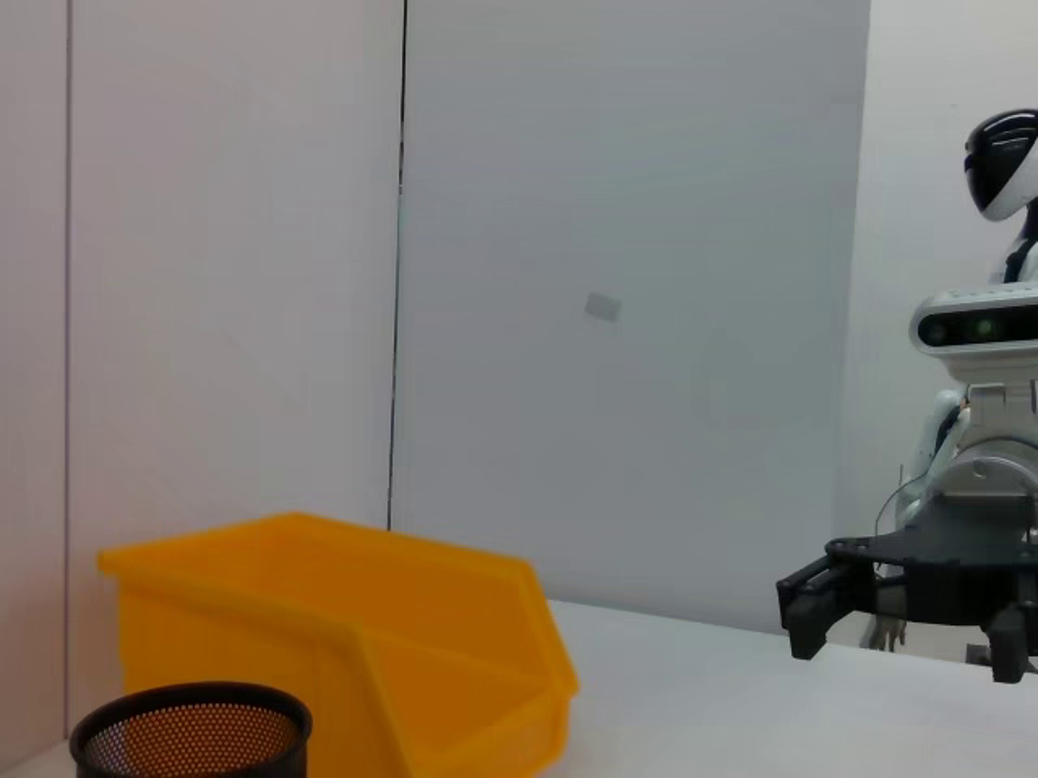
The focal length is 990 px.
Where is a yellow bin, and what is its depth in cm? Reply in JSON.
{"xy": [419, 649], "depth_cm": 56.3}
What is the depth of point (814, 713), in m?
0.648
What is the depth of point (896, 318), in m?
2.233
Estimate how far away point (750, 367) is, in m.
0.822
